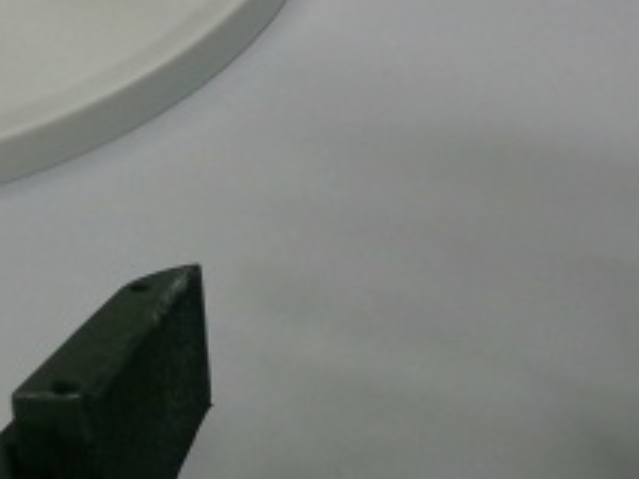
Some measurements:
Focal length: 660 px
<question>Find the distance between the spot at (417,326) and the camera.
a) 0.270 meters b) 0.588 meters c) 0.057 meters d) 0.124 meters</question>
<answer>d</answer>
<question>The spot at (571,284) from the spot at (305,360), distance?
a) 0.054 meters b) 0.080 meters c) 0.120 meters d) 0.179 meters</question>
<answer>a</answer>
<question>How far is the spot at (444,100) located from the spot at (146,125)?
a) 0.039 meters b) 0.021 meters c) 0.072 meters</question>
<answer>c</answer>
<question>How far is the spot at (405,22) from where the picture was taken?
a) 0.356 meters b) 0.177 meters</question>
<answer>b</answer>
